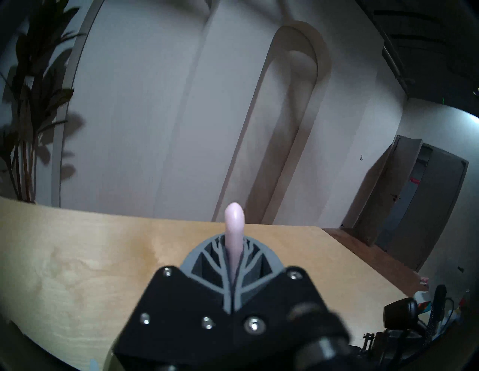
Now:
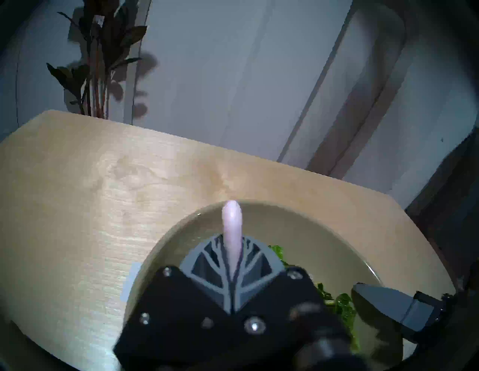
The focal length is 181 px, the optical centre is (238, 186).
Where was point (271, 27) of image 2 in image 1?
[194, 85]
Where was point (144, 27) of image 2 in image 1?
[71, 90]
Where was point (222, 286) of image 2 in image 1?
on the gripper
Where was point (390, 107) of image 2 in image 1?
[307, 142]
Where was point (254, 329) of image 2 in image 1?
on the gripper
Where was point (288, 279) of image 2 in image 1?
on the gripper
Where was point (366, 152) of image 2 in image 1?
[294, 184]
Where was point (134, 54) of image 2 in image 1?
[61, 116]
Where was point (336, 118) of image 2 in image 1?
[263, 159]
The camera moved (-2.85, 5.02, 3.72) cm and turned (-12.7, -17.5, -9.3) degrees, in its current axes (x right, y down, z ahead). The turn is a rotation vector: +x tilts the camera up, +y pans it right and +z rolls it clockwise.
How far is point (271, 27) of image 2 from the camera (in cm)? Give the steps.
In image 1: (194, 85)
Lens distortion: too large to triangulate
Depth by eye ≈ 115.1 cm
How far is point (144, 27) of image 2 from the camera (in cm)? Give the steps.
In image 1: (71, 90)
Lens distortion: too large to triangulate
Depth by eye ≈ 93.6 cm
